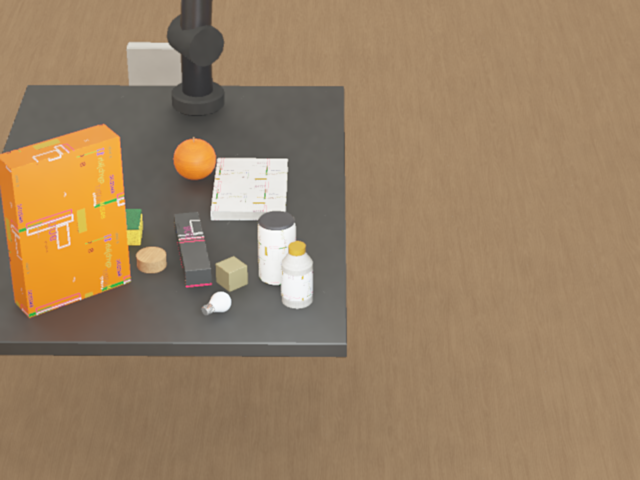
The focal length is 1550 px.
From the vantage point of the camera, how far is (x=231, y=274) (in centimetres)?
273.6

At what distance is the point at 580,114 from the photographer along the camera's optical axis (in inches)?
183.13

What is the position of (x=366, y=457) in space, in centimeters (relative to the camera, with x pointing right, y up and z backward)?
(9.9, -46.5, -331.4)

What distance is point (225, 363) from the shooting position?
359.7 centimetres

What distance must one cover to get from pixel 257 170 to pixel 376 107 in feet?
5.43

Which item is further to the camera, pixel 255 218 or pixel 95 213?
pixel 255 218

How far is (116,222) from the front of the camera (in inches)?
106.27

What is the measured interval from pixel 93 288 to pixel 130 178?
0.41 metres

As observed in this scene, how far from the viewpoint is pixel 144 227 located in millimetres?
2936

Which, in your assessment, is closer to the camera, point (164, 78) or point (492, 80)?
point (164, 78)

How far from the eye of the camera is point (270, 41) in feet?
16.69

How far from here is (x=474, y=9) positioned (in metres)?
5.31

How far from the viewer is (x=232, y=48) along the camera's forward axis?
16.540ft

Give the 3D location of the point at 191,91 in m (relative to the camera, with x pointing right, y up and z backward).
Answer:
(-0.275, 0.318, -3.313)

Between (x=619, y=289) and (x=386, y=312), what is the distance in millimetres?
592

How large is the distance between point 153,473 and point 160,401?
9.63 inches

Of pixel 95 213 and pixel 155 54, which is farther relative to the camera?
pixel 155 54
